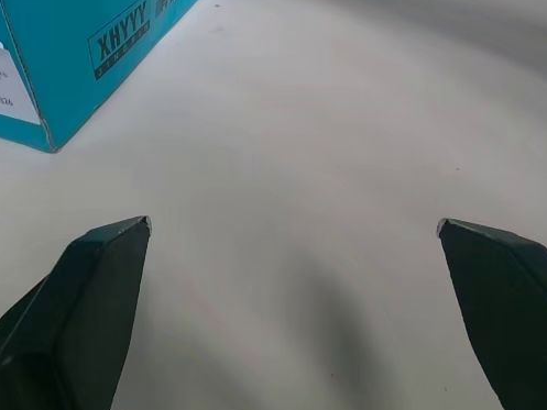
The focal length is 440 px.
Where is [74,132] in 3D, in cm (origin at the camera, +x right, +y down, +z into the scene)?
(-8.7, -3.2, 18.5)

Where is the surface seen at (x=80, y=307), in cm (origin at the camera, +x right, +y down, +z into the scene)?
(-2.9, 1.6, 6.4)

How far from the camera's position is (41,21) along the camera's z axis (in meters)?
0.145

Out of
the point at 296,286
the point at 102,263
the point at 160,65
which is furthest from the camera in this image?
the point at 160,65

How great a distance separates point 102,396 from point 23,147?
0.467 ft

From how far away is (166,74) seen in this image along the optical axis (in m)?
0.224

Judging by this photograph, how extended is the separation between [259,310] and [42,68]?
0.381ft

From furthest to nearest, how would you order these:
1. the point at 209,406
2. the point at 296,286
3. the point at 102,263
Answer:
the point at 296,286
the point at 209,406
the point at 102,263

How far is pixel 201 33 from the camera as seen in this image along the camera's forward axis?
25.4 centimetres

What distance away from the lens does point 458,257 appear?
0.310 ft

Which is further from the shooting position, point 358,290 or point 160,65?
point 160,65

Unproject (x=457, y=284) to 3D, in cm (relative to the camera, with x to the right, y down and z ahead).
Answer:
(4.0, 1.7, 9.6)

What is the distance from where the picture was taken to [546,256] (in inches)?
2.91

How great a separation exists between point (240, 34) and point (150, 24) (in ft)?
0.185

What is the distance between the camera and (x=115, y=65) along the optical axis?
202 mm

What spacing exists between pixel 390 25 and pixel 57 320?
0.278m

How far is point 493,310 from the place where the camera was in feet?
0.263

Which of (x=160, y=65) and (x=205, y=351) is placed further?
(x=160, y=65)

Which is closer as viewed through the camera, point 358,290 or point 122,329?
point 122,329

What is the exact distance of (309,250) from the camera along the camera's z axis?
6.34 inches

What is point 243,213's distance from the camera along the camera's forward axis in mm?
169

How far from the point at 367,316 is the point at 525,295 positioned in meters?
0.079
